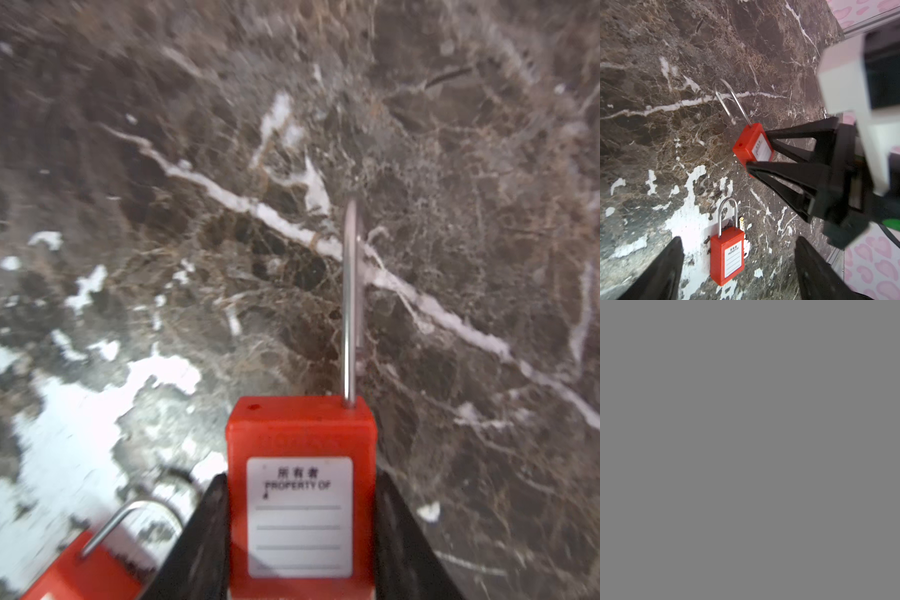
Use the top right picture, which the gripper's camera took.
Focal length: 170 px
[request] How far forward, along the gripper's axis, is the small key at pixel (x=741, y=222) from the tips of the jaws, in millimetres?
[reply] 103 millimetres
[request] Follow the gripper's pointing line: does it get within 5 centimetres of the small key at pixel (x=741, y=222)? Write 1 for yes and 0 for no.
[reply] 0
